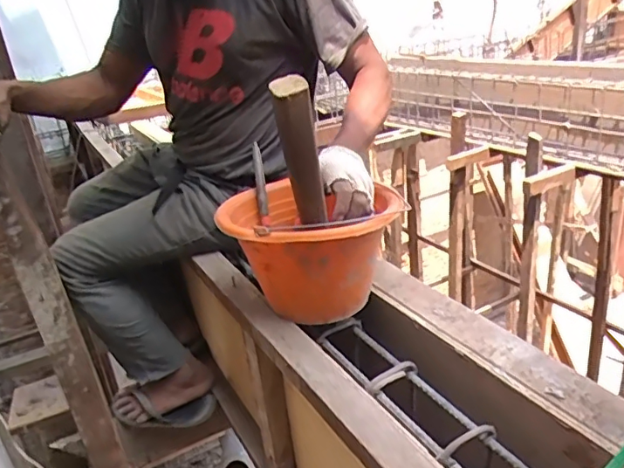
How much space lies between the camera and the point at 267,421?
2.839 ft

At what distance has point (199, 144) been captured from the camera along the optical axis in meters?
0.919

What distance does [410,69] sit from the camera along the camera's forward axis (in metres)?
2.817

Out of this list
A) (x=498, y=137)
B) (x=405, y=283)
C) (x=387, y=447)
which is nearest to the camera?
(x=387, y=447)

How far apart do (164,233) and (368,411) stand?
1.797 feet

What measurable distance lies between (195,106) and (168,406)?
698 mm

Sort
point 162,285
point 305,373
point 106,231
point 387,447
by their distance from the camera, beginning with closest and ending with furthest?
point 387,447, point 305,373, point 106,231, point 162,285

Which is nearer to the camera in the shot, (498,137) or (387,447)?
(387,447)

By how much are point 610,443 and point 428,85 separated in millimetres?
2415

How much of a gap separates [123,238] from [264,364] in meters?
0.383

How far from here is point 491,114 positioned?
2.585m

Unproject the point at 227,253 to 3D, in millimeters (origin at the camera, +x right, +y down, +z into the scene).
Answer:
(-163, 38, 1021)

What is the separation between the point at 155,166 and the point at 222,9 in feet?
1.390

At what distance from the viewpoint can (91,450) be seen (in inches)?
45.47

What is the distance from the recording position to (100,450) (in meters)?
1.165

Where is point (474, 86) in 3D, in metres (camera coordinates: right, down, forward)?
(0.785, -0.716, 2.569)

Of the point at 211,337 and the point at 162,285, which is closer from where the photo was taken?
the point at 162,285

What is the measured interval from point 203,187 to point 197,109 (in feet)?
0.549

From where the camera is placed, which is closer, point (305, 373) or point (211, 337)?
point (305, 373)

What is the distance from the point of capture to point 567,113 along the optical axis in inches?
87.67

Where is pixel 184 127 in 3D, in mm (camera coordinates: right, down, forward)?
(-221, -184, 920)

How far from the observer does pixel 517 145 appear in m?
2.557

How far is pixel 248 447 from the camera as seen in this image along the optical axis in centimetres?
102.6
